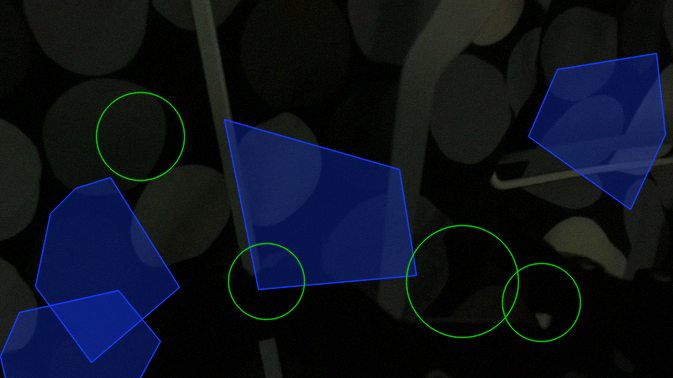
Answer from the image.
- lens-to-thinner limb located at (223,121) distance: 184 millimetres.
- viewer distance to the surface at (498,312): 229 millimetres.
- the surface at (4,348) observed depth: 195 millimetres.
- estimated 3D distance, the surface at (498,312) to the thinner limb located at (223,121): 188 millimetres.
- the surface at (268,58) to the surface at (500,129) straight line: 127 millimetres.
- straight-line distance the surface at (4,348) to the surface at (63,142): 112 millimetres.
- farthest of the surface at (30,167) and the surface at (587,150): The surface at (587,150).
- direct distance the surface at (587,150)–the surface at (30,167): 320 millimetres.
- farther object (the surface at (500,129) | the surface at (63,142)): The surface at (500,129).
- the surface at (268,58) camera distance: 185 millimetres.
